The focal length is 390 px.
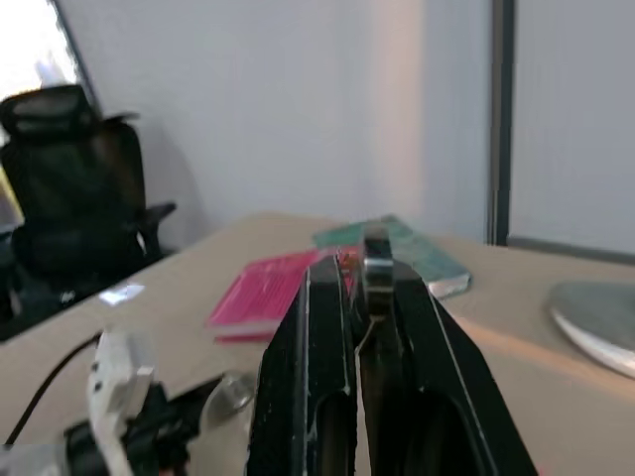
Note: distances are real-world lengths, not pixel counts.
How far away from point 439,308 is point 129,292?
744 millimetres

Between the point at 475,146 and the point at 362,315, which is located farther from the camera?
the point at 475,146

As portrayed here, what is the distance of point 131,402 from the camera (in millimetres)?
257

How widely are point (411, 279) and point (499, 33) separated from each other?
790mm

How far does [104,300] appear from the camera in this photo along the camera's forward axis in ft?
2.298

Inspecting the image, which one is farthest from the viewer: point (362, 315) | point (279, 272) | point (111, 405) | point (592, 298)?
point (279, 272)

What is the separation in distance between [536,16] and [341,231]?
482 millimetres

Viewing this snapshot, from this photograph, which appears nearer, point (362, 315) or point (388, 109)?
point (362, 315)

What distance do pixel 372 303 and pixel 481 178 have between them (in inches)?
32.41

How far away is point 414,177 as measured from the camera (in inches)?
34.66

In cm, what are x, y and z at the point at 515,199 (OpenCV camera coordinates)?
(39.3, -7.7, 76.1)

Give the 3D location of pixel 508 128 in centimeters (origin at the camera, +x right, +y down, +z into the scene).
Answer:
(36.9, -21.2, 73.9)

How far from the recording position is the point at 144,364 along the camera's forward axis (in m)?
0.262

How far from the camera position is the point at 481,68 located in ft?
2.436

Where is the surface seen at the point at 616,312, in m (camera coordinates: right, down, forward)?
(0.304, 0.075, 0.389)

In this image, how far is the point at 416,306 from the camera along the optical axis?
7.1 centimetres

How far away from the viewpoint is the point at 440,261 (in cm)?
56.5

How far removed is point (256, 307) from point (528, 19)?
2.123ft

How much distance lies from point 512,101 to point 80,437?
80.6cm

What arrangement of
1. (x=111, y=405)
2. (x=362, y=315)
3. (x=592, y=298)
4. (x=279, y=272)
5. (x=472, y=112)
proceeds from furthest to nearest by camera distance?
(x=472, y=112)
(x=279, y=272)
(x=592, y=298)
(x=111, y=405)
(x=362, y=315)

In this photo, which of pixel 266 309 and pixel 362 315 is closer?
pixel 362 315

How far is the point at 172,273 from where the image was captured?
2.473 feet

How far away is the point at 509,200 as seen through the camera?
76.4 centimetres
